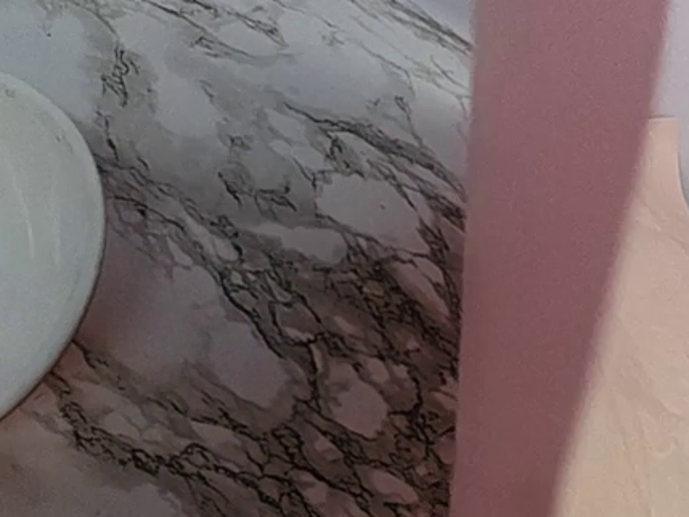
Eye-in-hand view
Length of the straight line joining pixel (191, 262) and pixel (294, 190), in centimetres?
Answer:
In the real scene, pixel (191, 262) and pixel (294, 190) are separated by 6.3 cm, point to point.
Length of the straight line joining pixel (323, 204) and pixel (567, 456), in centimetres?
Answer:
In the real scene, pixel (323, 204) and pixel (567, 456) are separated by 16.1 cm, point to point.
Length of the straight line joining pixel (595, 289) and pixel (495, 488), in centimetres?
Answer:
In the real scene, pixel (595, 289) and pixel (495, 488) are separated by 15.8 cm, point to point.
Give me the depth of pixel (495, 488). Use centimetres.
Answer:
The z-distance from the camera to pixel (495, 488) is 19.8 cm.
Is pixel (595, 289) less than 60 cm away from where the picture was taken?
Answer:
yes
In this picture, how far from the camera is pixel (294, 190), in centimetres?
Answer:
The distance between the lens and pixel (294, 190) is 23.9 cm.
